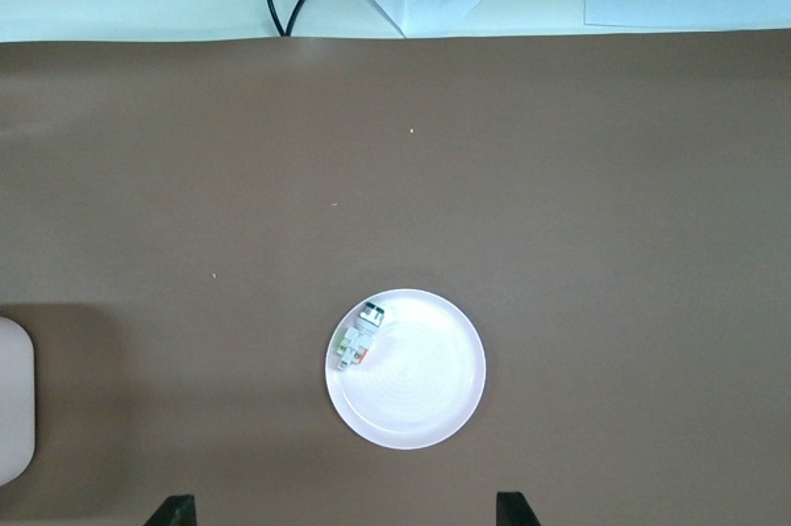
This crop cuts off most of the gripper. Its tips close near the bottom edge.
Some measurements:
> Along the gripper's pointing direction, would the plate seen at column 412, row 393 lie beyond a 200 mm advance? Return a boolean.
true
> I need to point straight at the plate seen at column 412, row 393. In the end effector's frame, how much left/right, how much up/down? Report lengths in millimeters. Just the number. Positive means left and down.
(-54, 79)
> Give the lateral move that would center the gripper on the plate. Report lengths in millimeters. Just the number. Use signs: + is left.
-54
